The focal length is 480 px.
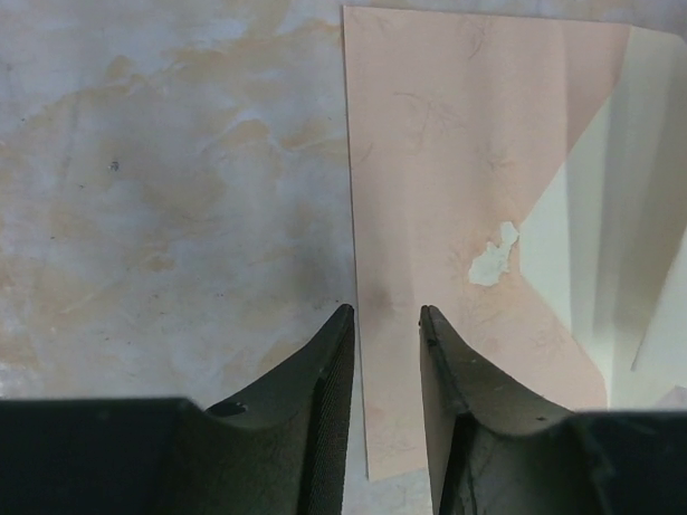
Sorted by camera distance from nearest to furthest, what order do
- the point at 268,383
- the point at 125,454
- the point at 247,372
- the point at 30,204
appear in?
the point at 125,454
the point at 268,383
the point at 30,204
the point at 247,372

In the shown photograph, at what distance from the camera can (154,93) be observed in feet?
0.449

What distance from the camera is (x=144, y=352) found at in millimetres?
149

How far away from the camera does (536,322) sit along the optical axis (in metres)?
0.183

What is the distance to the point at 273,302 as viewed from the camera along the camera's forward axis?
0.156 meters

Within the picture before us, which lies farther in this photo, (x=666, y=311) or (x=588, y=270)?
(x=588, y=270)

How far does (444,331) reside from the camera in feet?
0.411

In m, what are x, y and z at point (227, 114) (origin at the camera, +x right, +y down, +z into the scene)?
(-0.033, -0.041, 0.142)

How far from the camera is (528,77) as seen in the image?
16.4 cm

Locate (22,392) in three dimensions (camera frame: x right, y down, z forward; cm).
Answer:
(-8.9, 3.8, 14.2)

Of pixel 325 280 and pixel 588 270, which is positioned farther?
pixel 588 270

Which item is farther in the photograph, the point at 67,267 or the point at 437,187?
the point at 437,187

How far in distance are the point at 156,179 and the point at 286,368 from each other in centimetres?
7.3

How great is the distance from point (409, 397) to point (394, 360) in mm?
16

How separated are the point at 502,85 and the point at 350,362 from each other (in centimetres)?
10.6

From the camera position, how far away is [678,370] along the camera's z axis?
162 millimetres

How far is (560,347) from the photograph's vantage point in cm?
18.9

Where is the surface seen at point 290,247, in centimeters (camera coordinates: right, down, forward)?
(-1.6, -0.3, 15.4)

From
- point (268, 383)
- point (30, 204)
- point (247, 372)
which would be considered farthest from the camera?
point (247, 372)

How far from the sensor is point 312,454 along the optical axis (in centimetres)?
8.0

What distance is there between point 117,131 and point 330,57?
2.51 inches

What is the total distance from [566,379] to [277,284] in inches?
4.98

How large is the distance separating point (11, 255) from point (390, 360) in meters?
0.116
